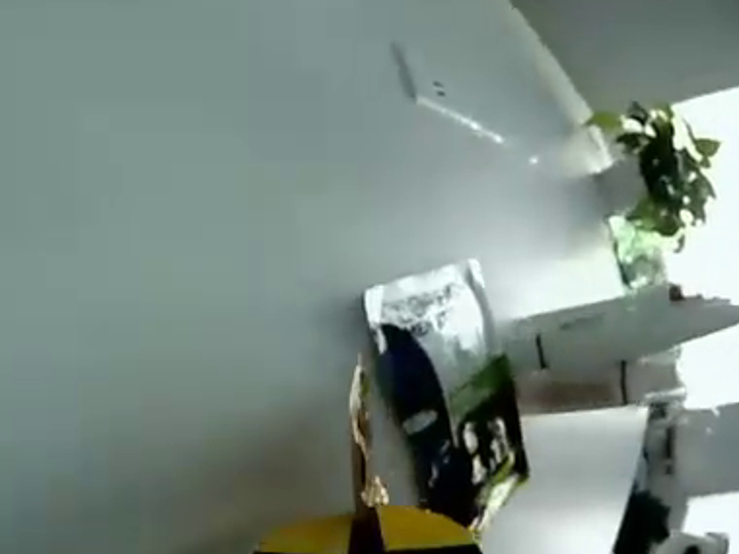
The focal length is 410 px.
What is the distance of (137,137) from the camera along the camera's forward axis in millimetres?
118

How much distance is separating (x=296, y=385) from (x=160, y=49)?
0.469 ft

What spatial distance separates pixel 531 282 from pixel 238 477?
297 mm

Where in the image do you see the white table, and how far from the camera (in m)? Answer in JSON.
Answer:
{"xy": [86, 242], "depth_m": 0.100}

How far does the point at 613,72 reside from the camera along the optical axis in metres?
2.025

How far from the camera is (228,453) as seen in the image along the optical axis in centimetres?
11.6

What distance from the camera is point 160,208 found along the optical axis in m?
0.121

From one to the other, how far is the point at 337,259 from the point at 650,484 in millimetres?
2431

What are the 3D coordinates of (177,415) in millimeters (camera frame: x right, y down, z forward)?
(-57, 40, 108)

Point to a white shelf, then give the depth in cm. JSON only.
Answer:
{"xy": [621, 329], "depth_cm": 19.3}

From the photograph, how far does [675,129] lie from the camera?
806 mm

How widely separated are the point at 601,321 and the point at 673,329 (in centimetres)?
4.5

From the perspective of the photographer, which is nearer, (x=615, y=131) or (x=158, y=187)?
(x=158, y=187)

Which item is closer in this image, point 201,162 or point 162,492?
point 162,492

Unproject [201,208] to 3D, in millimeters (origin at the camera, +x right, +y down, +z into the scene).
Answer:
(-57, -24, 132)

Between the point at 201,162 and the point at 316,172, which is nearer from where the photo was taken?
the point at 201,162

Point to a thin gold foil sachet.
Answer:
[360,436]

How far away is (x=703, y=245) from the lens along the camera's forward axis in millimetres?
1847

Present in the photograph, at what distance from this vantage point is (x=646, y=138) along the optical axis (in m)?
0.812

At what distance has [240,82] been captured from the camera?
0.516 feet

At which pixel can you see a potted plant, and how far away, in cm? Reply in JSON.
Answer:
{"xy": [669, 173], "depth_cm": 80.3}
